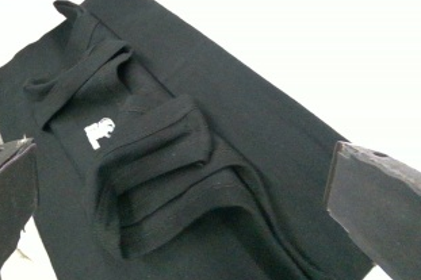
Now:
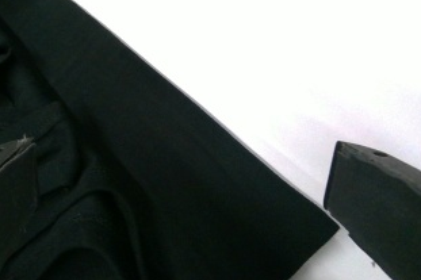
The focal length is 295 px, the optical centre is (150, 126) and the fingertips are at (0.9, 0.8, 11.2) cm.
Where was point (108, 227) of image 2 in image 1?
[248, 193]
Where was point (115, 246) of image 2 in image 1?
[257, 207]
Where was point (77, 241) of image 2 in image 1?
[226, 201]
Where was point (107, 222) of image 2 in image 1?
[245, 189]
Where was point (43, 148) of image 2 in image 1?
[178, 130]
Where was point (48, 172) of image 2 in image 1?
[183, 150]
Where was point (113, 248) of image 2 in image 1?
[256, 208]
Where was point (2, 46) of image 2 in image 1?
[126, 46]
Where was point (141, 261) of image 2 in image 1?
[274, 221]
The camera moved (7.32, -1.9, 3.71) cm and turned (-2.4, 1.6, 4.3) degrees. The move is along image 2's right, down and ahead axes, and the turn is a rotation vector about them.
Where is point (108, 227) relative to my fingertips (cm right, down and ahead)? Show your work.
In image 1: (248, 193)
Lens distortion: small
Without the rotation = (248, 193) rotated by (2.4, -1.6, -4.3) degrees = (242, 173)
Parallax in x = 242 - 108 = 134 px
Pixels from centre = 242 - 150 = 92 px
Depth = (focal length * move right - pixels from centre * move ahead) / parallax = (295 * 7.32 - 92 * 3.71) / 134 = (2159.4 - 341.32) / 134 = 1818.08 / 134 = 13.6 cm
Right of the camera = (x - centre x) * depth / focal length = (108 - 150) * 13.6 / 295 = -1.9 cm
Down from the camera = (y - centre y) * depth / focal length = (227 - 126) * 13.6 / 295 = 4.7 cm
Offset = (right, down, depth) - fingertips = (-1.9, 4.7, 13.6) - (0.9, 0.8, 11.2) = (-2.8, 3.9, 2.4) cm
If I closed now, would that point be between the fingertips? no
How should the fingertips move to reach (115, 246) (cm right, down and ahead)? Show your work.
In image 1: (257, 207)
Lens distortion: small
Without the rotation = (257, 207) rotated by (2.4, -1.6, -4.3) degrees = (252, 185)
Parallax in x = 252 - 115 = 137 px
Pixels from centre = 252 - 150 = 102 px
Depth = (focal length * move right - pixels from centre * move ahead) / parallax = (295 * 7.32 - 102 * 3.71) / 137 = (2159.4 - 378.42) / 137 = 1780.98 / 137 = 13.0 cm
Right of the camera = (x - centre x) * depth / focal length = (115 - 150) * 13.0 / 295 = -1.5 cm
Down from the camera = (y - centre y) * depth / focal length = (246 - 126) * 13.0 / 295 = 5.3 cm
Offset = (right, down, depth) - fingertips = (-1.5, 5.3, 13.0) - (0.9, 0.8, 11.2) = (-2.4, 4.5, 1.8) cm
If I closed now, would that point be between the fingertips? no
